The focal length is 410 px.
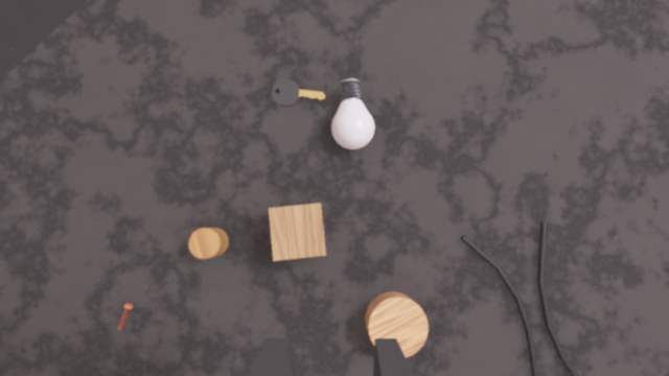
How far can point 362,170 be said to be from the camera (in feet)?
1.132

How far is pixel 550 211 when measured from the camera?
13.62 inches

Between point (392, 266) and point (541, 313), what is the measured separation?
0.419 feet

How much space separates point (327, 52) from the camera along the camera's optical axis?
0.354m

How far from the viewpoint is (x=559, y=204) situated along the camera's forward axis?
347mm

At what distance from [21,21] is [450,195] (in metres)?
1.281

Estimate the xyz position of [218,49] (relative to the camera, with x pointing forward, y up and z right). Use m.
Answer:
(0.352, 0.118, -0.098)

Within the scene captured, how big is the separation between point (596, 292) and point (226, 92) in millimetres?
349

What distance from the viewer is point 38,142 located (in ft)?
1.117

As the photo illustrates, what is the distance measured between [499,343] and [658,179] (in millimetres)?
195

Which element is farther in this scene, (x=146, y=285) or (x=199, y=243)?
(x=146, y=285)

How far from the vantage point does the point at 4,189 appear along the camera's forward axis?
0.336 meters

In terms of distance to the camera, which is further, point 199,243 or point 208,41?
point 208,41

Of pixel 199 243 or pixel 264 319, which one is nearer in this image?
pixel 199 243

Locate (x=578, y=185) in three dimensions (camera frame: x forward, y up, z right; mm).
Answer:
(349, 2, 206)

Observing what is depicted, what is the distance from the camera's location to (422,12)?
35.9cm

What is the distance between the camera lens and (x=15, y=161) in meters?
0.339
